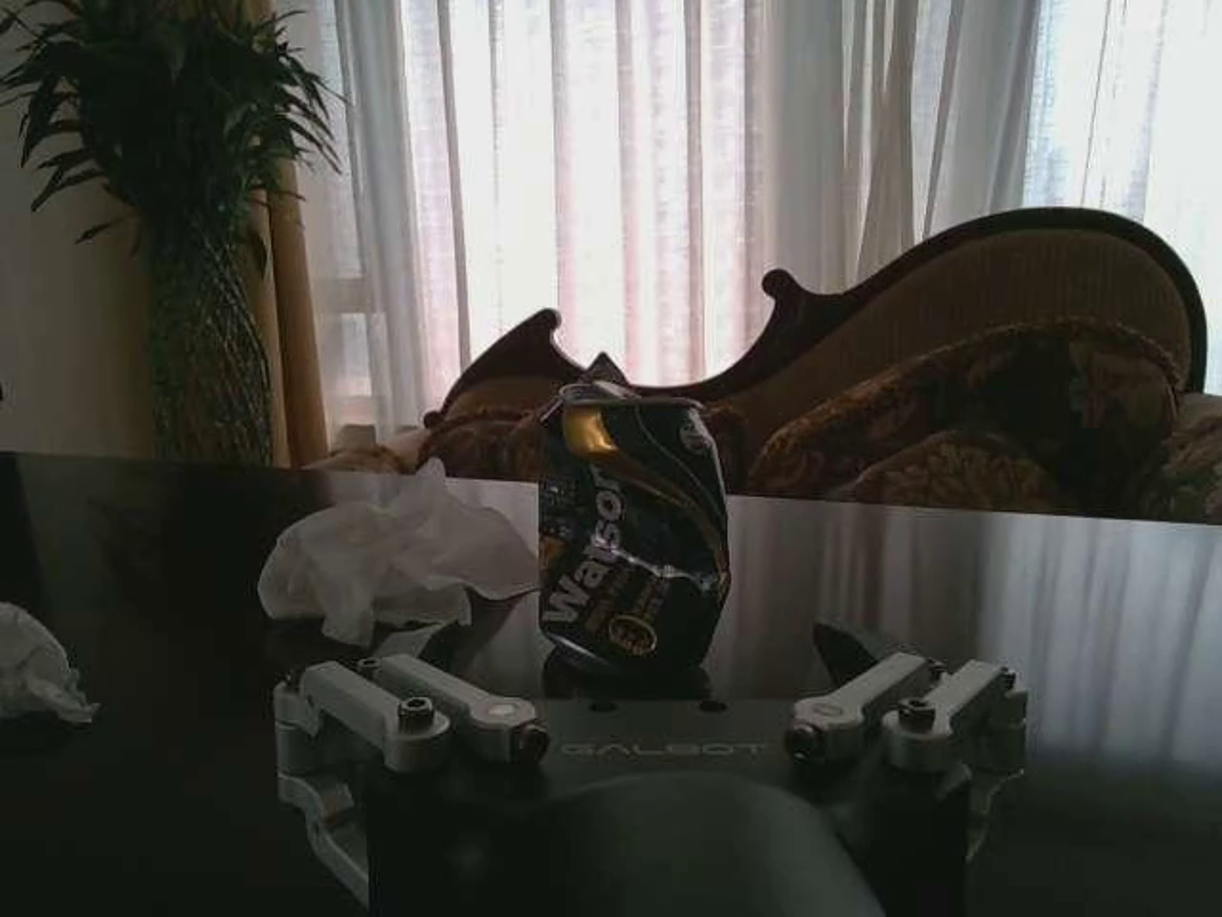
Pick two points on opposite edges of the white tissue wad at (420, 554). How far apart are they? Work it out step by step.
True size ≈ 10.3 cm
Edges: (279, 618), (503, 517)
Size in pixels = √((503 - 279)² + (618 - 517)²) = 246 px
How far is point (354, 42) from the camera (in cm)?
241.4
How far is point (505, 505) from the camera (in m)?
0.47
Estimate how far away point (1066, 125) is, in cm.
189.6
